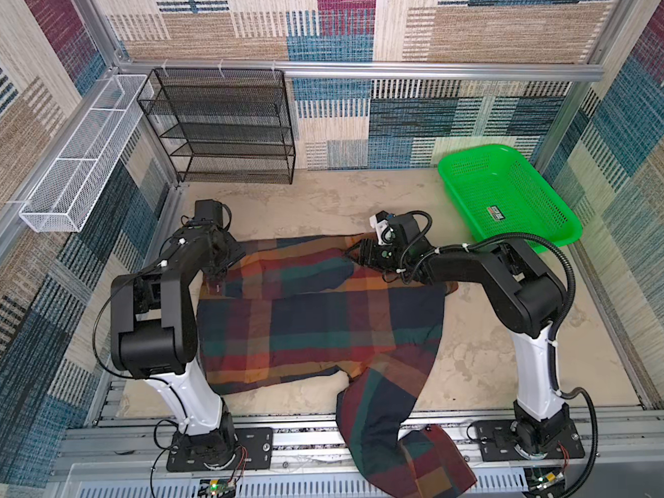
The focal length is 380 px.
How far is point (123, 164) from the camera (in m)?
0.998
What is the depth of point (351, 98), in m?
1.077
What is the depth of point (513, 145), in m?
1.212
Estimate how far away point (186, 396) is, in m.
0.558
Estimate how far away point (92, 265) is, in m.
0.863
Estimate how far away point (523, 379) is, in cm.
64.3
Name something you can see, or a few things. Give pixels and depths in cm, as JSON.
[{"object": "aluminium frame post", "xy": [593, 64], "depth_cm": 96.3}, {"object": "white wire mesh tray", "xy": [70, 189], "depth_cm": 73.1}, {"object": "aluminium back crossbar", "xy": [593, 70], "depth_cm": 96.3}, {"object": "black wire mesh shelf", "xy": [213, 125], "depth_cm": 112.8}]
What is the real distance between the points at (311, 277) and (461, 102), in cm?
65.3
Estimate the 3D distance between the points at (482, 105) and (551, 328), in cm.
72.6
